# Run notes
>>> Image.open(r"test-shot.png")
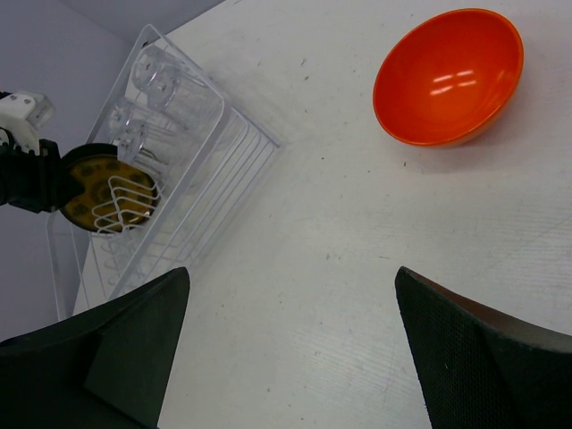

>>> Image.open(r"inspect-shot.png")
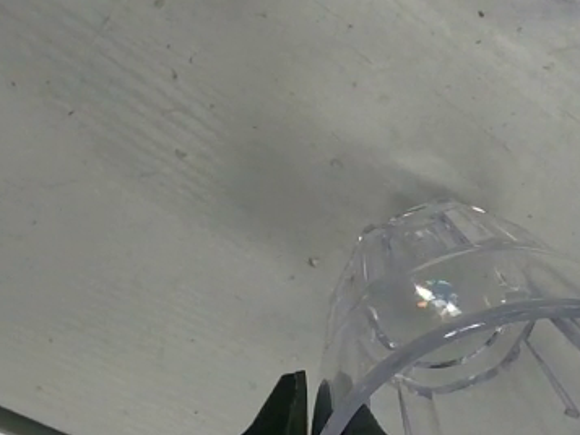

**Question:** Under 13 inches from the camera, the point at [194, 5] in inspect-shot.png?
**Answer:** Yes.

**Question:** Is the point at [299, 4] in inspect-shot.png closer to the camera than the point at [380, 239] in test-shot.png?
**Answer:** Yes.

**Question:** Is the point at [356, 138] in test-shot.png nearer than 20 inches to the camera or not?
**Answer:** Yes.

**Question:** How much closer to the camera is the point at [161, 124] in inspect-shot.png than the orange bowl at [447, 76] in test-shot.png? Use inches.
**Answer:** 3.8 inches.

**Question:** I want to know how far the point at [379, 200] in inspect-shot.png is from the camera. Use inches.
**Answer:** 8.3 inches.

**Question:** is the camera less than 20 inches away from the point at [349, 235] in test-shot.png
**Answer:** Yes.

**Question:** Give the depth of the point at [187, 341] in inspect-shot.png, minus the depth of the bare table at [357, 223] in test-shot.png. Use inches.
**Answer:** -4.8 inches.

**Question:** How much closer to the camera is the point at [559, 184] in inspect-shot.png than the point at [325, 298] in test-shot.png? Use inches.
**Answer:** 5.8 inches.

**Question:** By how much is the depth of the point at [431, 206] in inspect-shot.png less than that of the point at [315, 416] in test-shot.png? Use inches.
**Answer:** 5.0 inches.

